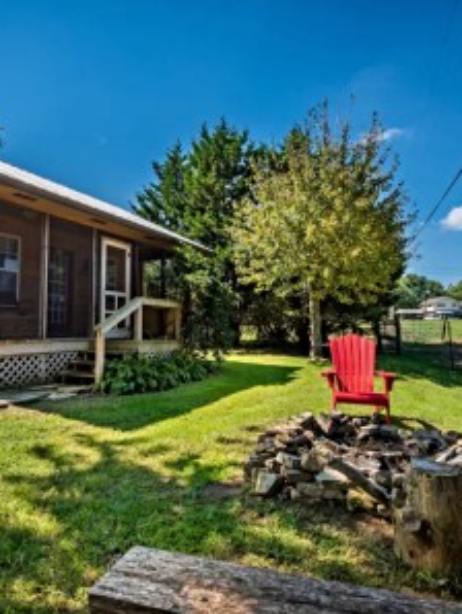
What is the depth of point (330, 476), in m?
2.797
